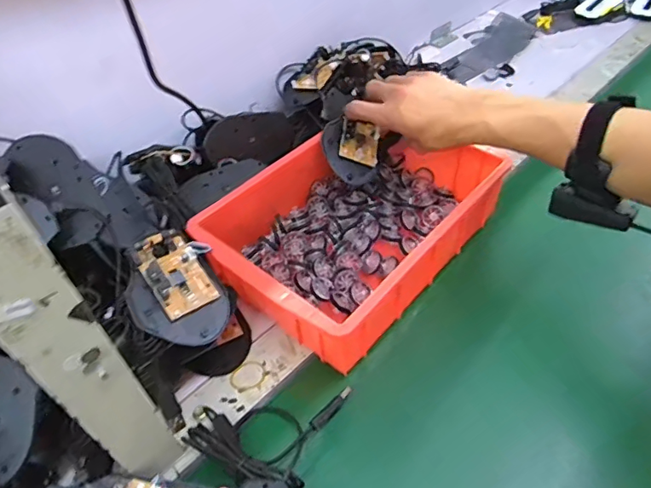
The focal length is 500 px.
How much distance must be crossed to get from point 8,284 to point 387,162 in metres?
0.457

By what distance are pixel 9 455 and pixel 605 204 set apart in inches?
19.06

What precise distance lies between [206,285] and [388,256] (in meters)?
0.188

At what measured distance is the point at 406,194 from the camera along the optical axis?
58.4 cm

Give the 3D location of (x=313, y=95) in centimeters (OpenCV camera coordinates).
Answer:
(-1.4, -18.1, 60.3)

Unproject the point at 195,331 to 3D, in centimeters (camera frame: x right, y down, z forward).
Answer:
(-10.6, 7.2, 41.7)

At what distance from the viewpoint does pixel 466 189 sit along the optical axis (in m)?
0.574

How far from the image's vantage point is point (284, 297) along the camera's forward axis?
41.2 centimetres

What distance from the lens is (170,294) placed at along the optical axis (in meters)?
0.419

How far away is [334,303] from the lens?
1.577 ft

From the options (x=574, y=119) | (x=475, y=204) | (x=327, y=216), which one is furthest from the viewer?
(x=327, y=216)

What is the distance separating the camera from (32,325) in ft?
0.814

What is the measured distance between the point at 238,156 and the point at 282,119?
7.1 cm

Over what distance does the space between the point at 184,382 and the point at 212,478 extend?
9.1 centimetres

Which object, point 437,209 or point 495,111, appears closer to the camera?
point 495,111

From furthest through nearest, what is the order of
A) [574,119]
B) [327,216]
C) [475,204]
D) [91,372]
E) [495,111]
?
1. [327,216]
2. [475,204]
3. [495,111]
4. [574,119]
5. [91,372]

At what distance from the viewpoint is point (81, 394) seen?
0.294m

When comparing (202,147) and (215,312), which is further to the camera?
(202,147)

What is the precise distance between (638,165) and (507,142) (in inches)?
4.35

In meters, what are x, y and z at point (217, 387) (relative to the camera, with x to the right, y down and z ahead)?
(-0.096, 0.127, 0.453)

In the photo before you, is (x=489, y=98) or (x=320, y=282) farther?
(x=320, y=282)

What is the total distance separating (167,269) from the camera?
17.22 inches

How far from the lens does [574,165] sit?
0.399m
